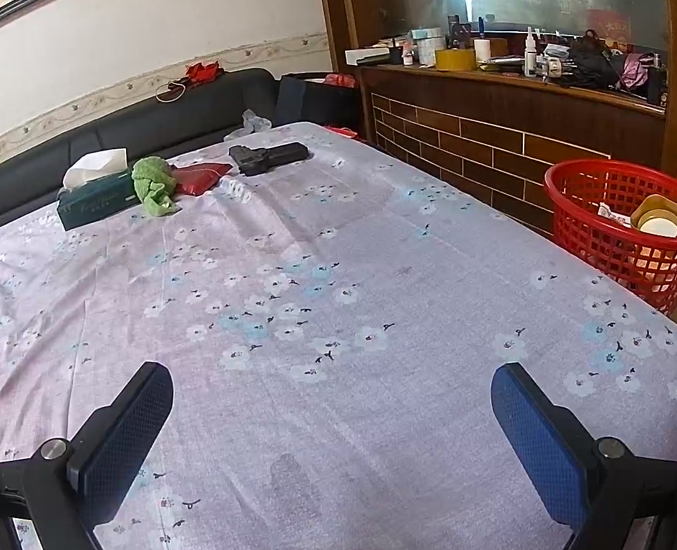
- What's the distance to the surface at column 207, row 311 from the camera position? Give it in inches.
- Approx. 12.0 in
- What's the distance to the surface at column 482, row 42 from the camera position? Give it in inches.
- Approx. 31.8 in
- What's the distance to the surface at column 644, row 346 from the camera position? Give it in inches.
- Approx. 7.7 in
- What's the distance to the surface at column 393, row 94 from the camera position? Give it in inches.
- Approx. 44.7 in
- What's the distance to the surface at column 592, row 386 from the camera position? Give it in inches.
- Approx. 7.3 in
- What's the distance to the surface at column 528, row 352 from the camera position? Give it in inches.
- Approx. 8.8 in
